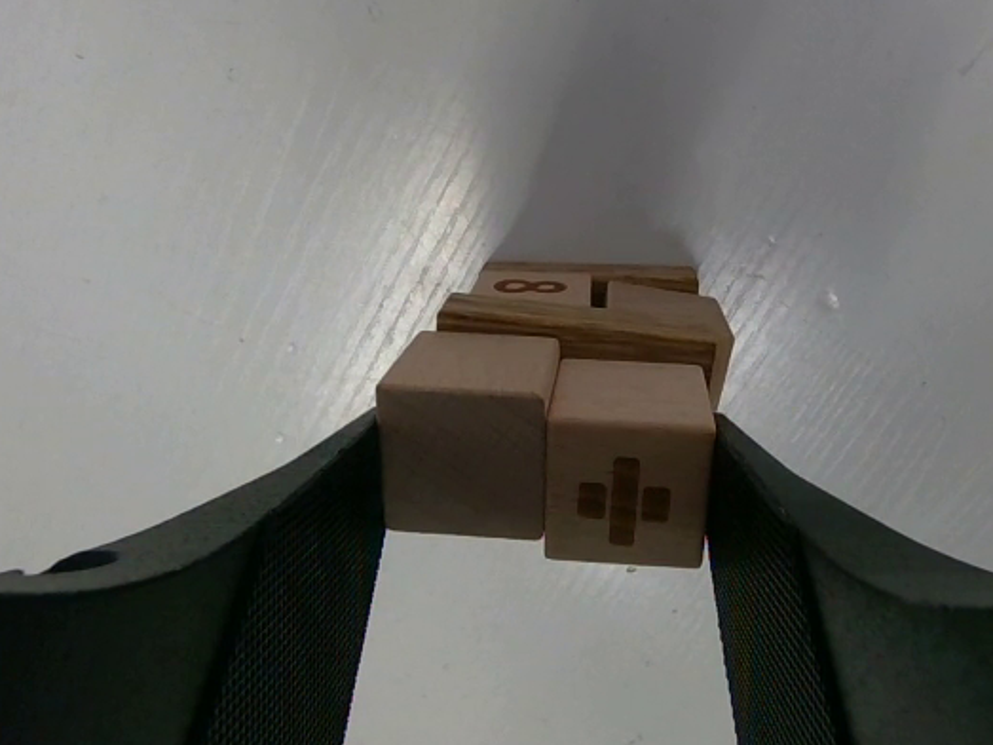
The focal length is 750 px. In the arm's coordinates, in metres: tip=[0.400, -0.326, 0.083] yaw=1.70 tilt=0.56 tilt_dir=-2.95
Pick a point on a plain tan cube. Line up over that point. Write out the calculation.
Plain tan cube: at (462, 398)
Going straight down, the gripper lands at: (546, 423)
Gap right in the picture ≈ -0.013 m
Gap up in the picture ≈ 0.013 m
Picture right, in the arm's axes = (cos(yaw), sin(yaw)) = (cos(1.70), sin(1.70)) = (-0.129, 0.992)
Picture up, in the arm's axes = (-sin(yaw), cos(yaw)) = (-0.992, -0.129)
Move = gap right × picture right + gap up × picture up = -0.013 × (-0.129, 0.992) + 0.013 × (-0.992, -0.129) = (-0.011, -0.015) m
New position = tip + move = (0.400, -0.326) + (-0.011, -0.015) = (0.389, -0.341) m
Length of the move = √((-0.011)² + (-0.015)²) = 0.019 m
Lined up before moving (within 0.02 m)? 0.019 < 0.02, so yes
